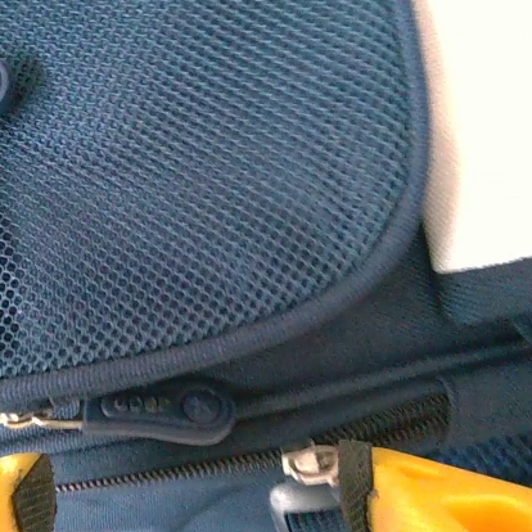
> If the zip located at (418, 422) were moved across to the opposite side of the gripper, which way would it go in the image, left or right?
Left.
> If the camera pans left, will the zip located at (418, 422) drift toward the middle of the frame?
No.
